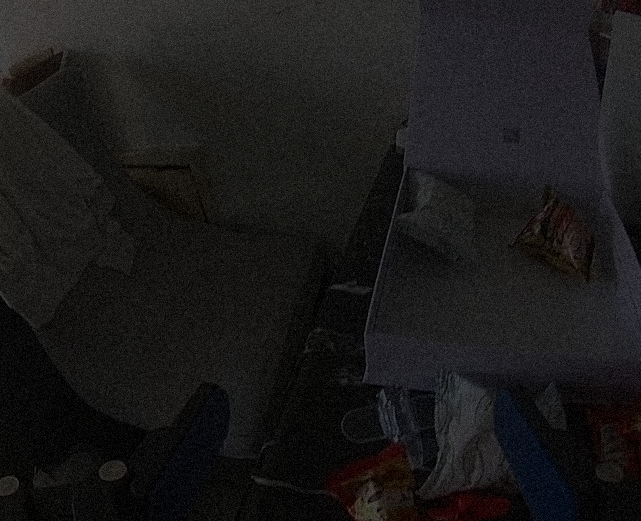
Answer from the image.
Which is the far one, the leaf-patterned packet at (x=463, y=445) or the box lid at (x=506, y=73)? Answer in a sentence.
Depth comparison of the leaf-patterned packet at (x=463, y=445) and the box lid at (x=506, y=73): the farther is the box lid.
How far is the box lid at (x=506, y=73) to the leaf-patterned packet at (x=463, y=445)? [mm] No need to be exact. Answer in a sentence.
The vector from the box lid at (x=506, y=73) to the leaf-patterned packet at (x=463, y=445) has a length of 399 mm.
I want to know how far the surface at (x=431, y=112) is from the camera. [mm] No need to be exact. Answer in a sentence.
The depth of the surface at (x=431, y=112) is 415 mm.
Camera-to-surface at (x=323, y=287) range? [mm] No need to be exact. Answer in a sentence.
From the lens, the surface at (x=323, y=287) is about 945 mm away.
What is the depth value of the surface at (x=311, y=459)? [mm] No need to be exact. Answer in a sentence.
The photo places the surface at (x=311, y=459) at a depth of 260 mm.
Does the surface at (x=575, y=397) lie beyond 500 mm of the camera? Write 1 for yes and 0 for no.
0
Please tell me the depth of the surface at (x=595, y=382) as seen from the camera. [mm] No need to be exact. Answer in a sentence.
The distance between the lens and the surface at (x=595, y=382) is 231 mm.
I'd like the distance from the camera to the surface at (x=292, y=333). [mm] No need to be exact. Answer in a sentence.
The surface at (x=292, y=333) is at a depth of 737 mm.
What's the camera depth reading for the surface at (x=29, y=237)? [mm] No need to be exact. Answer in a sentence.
The distance between the lens and the surface at (x=29, y=237) is 586 mm.
